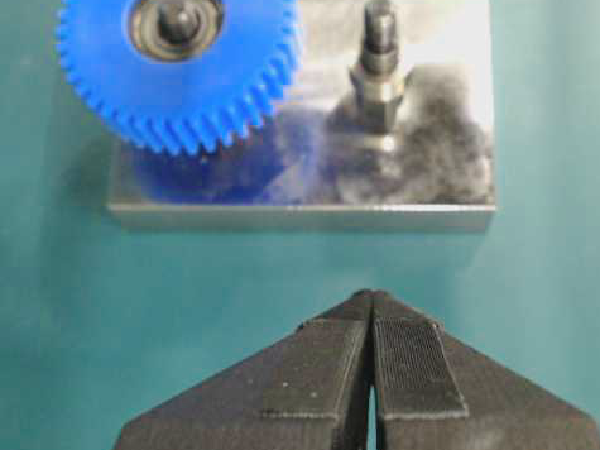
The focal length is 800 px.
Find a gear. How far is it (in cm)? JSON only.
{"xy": [190, 71], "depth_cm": 26.6}
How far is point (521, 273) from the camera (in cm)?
32.3
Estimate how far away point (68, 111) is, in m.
0.346
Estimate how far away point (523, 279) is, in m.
0.322
